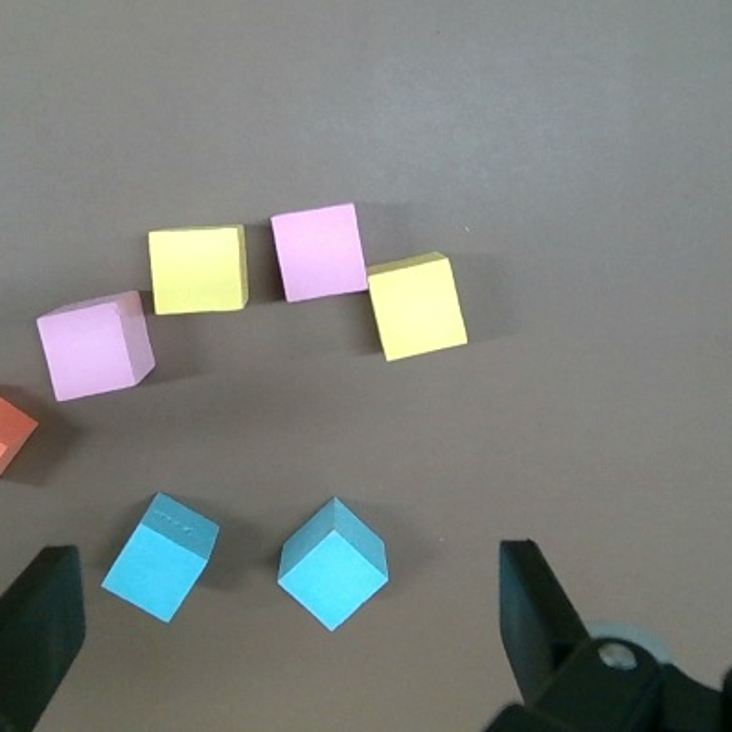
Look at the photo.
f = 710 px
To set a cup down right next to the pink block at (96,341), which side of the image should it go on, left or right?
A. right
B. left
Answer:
B. left
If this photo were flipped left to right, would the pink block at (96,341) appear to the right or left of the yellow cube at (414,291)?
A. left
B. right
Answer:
B. right
